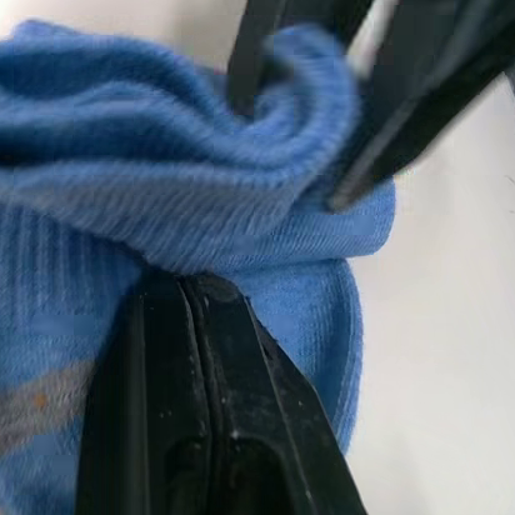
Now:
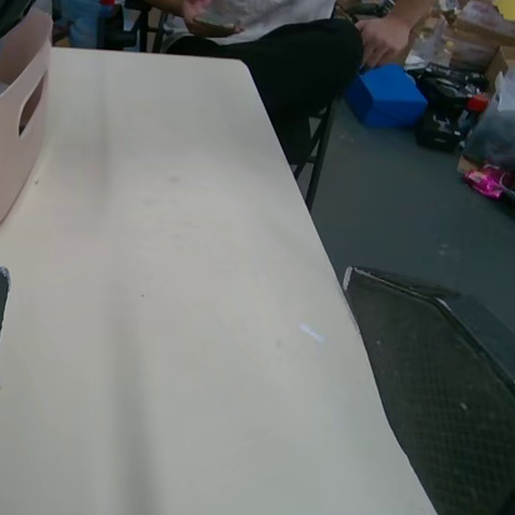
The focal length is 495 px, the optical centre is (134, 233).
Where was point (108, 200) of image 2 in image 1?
out of view
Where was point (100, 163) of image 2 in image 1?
out of view
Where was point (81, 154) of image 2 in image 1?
out of view
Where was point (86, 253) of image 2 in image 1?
out of view
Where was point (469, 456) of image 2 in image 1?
on the gripper
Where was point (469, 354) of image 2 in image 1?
on the gripper
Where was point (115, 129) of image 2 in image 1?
out of view
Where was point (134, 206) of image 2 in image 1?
out of view
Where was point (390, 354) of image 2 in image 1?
on the gripper
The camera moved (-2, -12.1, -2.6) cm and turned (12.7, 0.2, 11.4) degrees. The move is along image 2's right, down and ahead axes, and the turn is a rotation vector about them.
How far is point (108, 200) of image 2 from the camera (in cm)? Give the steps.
Same point in image 1: out of view, so can't triangulate
Depth by eye ≈ 37.1 cm
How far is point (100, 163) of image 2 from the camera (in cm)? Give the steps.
Same point in image 1: out of view, so can't triangulate
Depth by eye ≈ 41.1 cm
